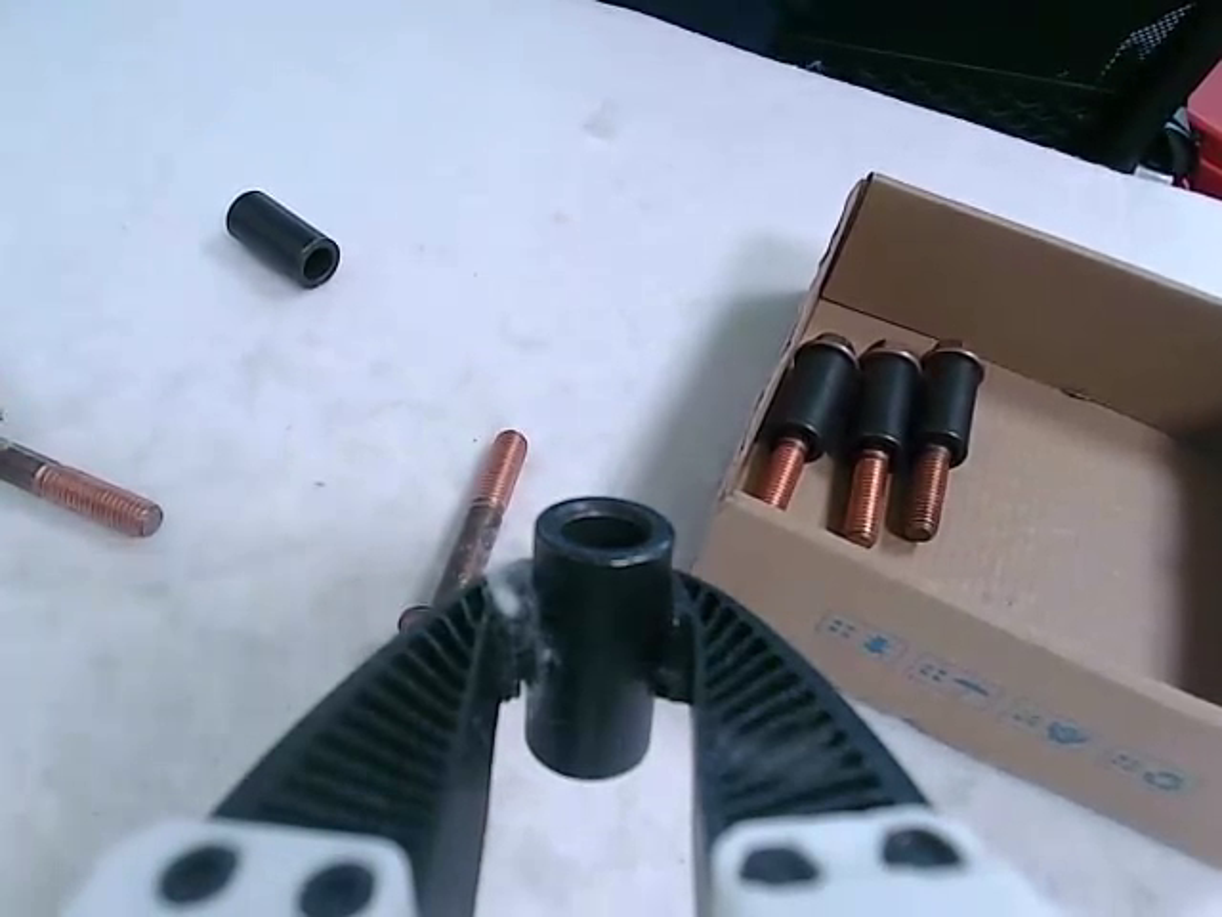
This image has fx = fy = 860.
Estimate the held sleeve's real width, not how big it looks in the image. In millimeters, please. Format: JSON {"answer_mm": 21}
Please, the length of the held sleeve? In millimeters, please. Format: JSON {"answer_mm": 42}
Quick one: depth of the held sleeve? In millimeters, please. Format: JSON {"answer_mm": 116}
